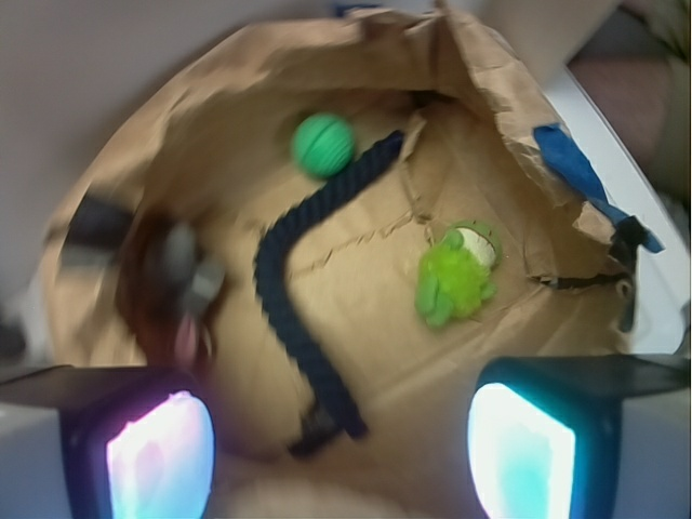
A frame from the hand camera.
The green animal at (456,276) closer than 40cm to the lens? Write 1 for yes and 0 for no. 1
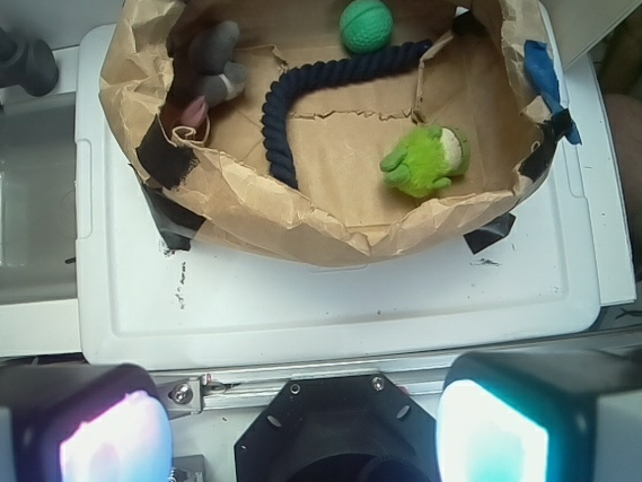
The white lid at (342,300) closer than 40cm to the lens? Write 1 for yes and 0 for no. 1
